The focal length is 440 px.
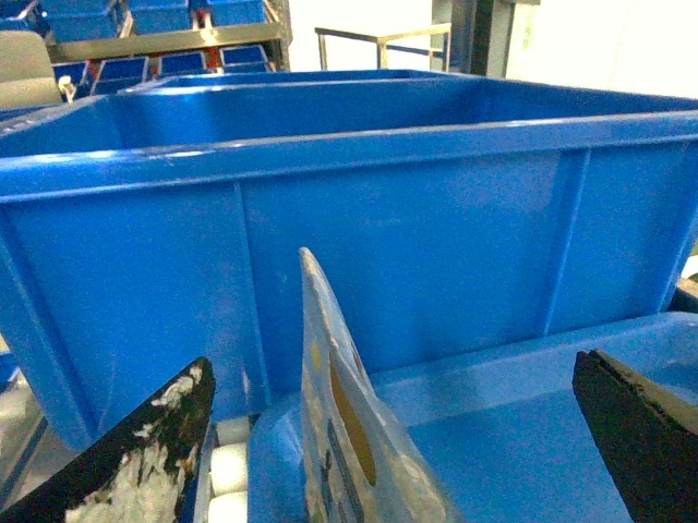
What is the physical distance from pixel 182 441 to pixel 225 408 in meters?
0.191

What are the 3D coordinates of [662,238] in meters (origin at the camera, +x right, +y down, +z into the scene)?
(0.208, -0.022, 0.298)

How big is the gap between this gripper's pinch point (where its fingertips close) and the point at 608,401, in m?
0.044

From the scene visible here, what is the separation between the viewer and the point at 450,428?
0.894 ft

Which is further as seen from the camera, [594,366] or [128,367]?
[128,367]

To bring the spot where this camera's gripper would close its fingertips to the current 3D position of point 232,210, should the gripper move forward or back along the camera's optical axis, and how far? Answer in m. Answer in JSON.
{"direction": "forward", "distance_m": 0.106}

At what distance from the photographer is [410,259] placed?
0.818 ft

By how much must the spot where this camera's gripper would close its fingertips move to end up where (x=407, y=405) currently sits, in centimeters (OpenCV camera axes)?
(2.1, 6.4, 17.6)

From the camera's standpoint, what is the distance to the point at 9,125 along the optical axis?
272 millimetres

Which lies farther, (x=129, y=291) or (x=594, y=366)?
(x=129, y=291)

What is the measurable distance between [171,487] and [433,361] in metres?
0.228

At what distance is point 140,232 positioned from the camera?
0.201m

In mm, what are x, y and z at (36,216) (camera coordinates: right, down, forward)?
(-139, -23, 186)

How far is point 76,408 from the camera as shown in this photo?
0.233m

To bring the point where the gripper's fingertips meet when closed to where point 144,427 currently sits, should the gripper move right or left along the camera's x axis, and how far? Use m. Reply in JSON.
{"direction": "left", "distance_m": 0.045}

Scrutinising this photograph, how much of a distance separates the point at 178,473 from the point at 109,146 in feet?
1.492

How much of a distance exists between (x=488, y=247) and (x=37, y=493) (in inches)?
9.35

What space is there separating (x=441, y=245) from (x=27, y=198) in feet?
0.645

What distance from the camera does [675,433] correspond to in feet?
0.241

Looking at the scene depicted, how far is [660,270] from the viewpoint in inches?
12.32

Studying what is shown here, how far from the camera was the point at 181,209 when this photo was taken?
0.200 meters

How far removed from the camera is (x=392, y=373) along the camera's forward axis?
0.924ft

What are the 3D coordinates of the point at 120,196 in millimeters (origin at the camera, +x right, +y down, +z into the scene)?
(-105, -32, 191)

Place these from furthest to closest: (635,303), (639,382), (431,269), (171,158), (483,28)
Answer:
(483,28)
(635,303)
(431,269)
(171,158)
(639,382)

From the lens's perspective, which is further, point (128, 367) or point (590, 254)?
point (590, 254)

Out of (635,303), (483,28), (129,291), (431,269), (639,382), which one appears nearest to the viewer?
(639,382)
